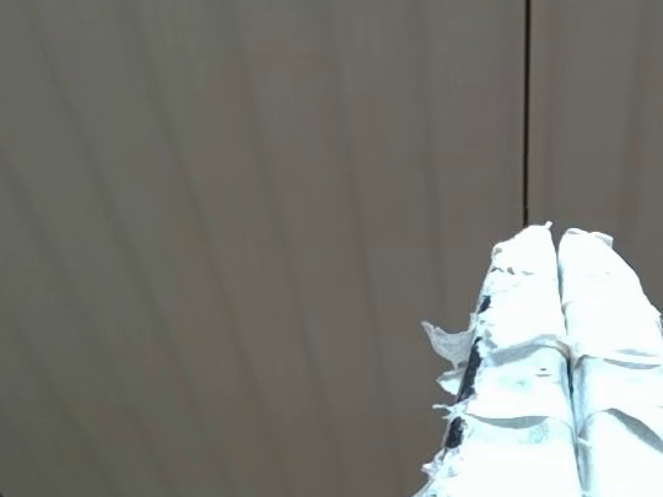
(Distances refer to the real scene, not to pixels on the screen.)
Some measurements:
**The spot at pixel (x=9, y=325) and the spot at pixel (x=647, y=166): distance?**
0.41 m

**Distance from camera to the spot at pixel (x=255, y=210): does it exceed 0.3 m? Answer yes or no.**
yes

**Quick one: depth of the spot at pixel (x=411, y=20)?**
0.40 m

**Compute the depth of the spot at pixel (x=7, y=28) in camera coordinates.**
0.43 m

**Say the depth of the spot at pixel (x=647, y=166).**
0.44 m

**Is the camera closer to the spot at pixel (x=59, y=53) than to the spot at pixel (x=9, y=325)? Answer yes or no.**
yes

**The spot at pixel (x=59, y=53) is how far from the spot at pixel (x=411, y=20)?**
0.17 m

**The spot at pixel (x=116, y=288): less than 0.94 m from camera? Answer yes or no.**
yes

